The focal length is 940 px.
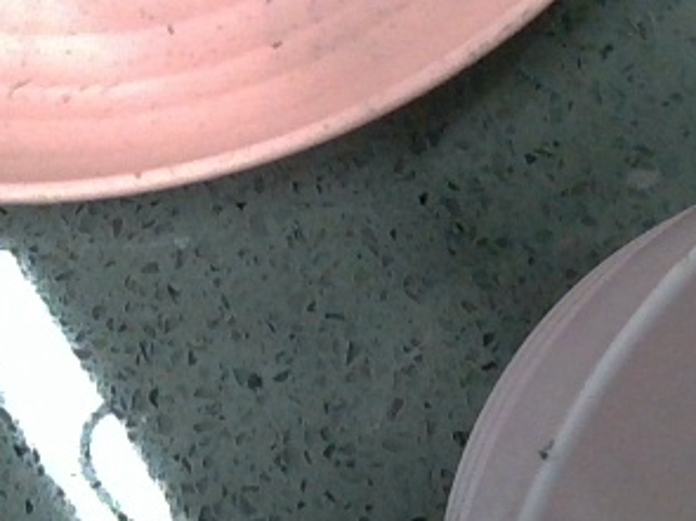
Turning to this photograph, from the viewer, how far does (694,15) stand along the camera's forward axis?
167 millimetres

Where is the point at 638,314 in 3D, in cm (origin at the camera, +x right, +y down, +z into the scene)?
(2.2, 0.4, 7.2)

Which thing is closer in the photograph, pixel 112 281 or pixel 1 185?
pixel 1 185

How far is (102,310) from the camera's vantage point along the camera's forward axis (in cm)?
15.5

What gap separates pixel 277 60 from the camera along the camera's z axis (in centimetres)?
15.2

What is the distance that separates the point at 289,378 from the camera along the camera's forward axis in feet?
0.51

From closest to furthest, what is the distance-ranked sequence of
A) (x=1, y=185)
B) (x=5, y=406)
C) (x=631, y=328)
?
(x=631, y=328) < (x=1, y=185) < (x=5, y=406)

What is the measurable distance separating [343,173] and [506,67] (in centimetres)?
3.4

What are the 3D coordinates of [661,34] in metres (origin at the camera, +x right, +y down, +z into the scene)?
(0.054, -0.039, 0.166)

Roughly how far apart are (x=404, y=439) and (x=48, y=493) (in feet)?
0.19

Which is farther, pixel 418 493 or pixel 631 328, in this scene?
pixel 418 493

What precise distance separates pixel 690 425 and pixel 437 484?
0.04 metres

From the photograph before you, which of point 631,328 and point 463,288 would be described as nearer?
point 631,328

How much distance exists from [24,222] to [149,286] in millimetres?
23

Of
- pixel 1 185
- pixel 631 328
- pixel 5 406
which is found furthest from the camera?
pixel 5 406

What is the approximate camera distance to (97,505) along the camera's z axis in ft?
0.50

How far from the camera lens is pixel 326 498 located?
153 mm

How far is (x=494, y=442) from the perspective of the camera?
0.312ft

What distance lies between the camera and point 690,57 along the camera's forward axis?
166mm

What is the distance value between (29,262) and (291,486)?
0.187 ft

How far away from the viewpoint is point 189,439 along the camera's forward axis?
15.3cm

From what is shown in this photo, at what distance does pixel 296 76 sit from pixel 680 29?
6.9 cm

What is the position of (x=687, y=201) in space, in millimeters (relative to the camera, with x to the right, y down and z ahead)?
(58, -10, 162)
